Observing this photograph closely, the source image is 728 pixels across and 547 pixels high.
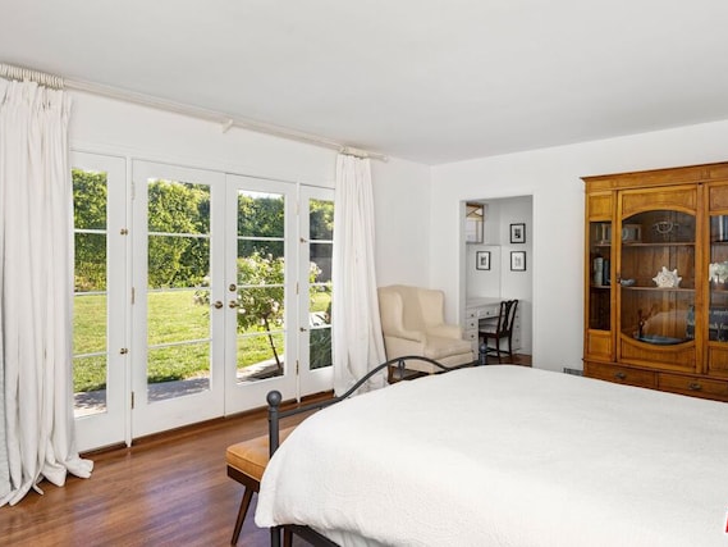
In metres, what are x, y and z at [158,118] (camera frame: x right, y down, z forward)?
(-1.47, -1.11, 3.71)

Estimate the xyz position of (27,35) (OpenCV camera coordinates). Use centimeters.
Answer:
(-168, -119, 260)

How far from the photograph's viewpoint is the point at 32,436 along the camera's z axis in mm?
2964

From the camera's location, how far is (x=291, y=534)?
2.14 m

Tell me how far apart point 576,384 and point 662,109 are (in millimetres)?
2343

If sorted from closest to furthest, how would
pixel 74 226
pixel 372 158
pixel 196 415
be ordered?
1. pixel 74 226
2. pixel 196 415
3. pixel 372 158

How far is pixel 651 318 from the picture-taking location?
3.99m

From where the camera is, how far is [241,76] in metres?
3.11

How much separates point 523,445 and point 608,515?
448mm

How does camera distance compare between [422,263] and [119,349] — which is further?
[422,263]

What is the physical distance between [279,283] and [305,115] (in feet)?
4.76

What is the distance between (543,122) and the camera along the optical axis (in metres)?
4.03

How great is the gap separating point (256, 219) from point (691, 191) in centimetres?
337

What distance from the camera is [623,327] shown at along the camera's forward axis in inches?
160

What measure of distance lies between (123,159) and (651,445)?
3467mm

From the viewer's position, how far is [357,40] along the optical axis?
2570 mm

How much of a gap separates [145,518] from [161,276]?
1.72 metres

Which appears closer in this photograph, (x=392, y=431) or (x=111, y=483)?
(x=392, y=431)

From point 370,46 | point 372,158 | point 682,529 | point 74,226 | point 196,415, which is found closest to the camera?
point 682,529

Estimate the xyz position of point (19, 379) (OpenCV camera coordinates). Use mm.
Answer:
(-1959, 605, 2968)

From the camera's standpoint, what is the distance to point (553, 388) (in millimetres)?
2471

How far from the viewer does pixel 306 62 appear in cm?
287
